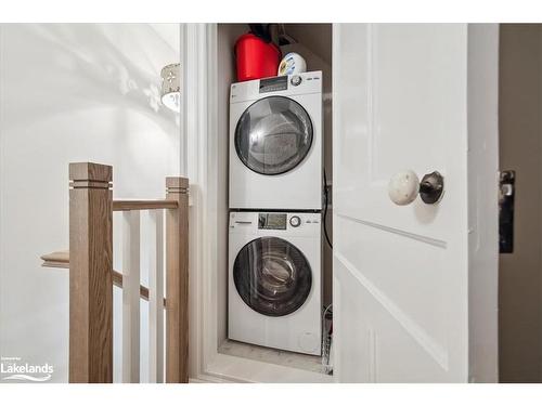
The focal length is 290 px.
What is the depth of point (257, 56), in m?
1.70
